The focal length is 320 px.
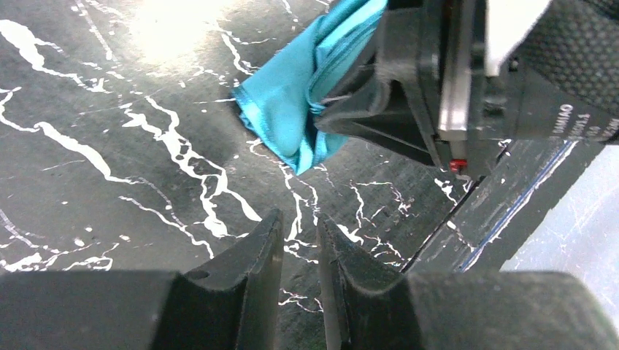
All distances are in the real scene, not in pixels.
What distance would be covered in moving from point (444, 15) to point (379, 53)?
0.83 inches

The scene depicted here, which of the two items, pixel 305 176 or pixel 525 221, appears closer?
pixel 305 176

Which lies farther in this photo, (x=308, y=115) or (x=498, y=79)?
(x=308, y=115)

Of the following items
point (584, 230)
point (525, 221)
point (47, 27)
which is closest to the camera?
point (47, 27)

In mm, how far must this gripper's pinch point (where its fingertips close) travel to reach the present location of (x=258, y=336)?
75

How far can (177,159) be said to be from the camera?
0.222 metres

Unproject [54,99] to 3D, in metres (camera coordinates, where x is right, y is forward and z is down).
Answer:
(-0.151, 0.189, -0.048)

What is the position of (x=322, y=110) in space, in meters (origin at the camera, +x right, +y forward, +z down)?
(0.011, 0.194, -0.042)

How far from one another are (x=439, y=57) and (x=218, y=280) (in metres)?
0.081

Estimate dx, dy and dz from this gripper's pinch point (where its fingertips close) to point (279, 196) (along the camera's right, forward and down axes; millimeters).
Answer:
(-17, 107, -3)

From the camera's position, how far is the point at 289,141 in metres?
0.212

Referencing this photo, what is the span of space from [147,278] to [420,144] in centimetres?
14.7

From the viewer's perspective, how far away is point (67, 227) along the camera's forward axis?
0.692 feet

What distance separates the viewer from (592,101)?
9.2 centimetres

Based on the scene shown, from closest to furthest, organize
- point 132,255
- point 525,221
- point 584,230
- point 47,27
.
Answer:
point 47,27 < point 132,255 < point 525,221 < point 584,230

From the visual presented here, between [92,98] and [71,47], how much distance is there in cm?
3.0

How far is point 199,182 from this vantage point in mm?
232

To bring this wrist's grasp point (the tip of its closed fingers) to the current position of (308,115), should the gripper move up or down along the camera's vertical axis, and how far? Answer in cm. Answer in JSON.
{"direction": "up", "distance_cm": 6.0}

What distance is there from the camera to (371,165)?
0.276 meters

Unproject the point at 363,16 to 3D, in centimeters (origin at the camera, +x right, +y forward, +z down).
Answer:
(4.0, 21.1, -10.9)

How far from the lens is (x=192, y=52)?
20.6 cm

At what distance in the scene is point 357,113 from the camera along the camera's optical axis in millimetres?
148

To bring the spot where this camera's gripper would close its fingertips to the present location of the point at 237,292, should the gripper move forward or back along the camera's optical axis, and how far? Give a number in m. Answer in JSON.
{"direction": "back", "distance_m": 0.094}

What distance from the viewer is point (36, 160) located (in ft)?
0.637

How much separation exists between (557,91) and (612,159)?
0.428 m

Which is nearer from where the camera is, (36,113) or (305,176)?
(36,113)

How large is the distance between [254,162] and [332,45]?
10.0cm
